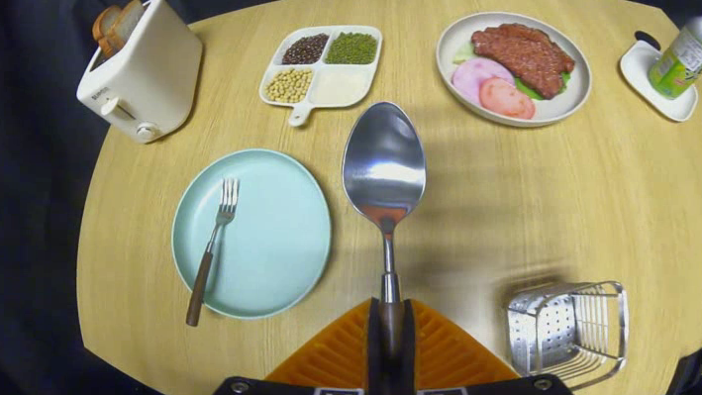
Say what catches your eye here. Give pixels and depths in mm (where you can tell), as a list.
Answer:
- wire cutlery holder (568, 327)
- light blue plate (280, 238): 344 mm
- fork (213, 249): 356 mm
- spoon (384, 168): 156 mm
- green bottle (689, 51)
- table (592, 198): 280 mm

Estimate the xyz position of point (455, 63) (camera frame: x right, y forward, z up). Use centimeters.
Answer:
(13.0, 36.4, 19.4)

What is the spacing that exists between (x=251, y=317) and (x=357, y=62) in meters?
0.372

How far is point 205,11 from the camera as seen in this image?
66.1 centimetres

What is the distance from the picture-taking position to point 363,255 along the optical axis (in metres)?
0.327

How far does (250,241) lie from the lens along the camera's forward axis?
35.2 cm

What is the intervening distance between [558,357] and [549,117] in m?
0.306

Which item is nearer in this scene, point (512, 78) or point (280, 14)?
point (512, 78)

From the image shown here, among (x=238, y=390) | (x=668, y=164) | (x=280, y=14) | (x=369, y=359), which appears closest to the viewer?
(x=238, y=390)

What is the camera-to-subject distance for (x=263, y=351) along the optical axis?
1.039 feet

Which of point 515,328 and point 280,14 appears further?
point 280,14

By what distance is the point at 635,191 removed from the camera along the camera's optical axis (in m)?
0.266

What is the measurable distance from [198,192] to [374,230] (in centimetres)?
22.0

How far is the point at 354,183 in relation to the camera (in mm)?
157

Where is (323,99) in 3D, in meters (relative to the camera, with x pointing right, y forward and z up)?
(-0.037, 0.388, 0.139)

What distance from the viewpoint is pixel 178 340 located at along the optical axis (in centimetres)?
33.9

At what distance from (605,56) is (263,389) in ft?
1.804

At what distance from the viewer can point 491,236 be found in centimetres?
30.1
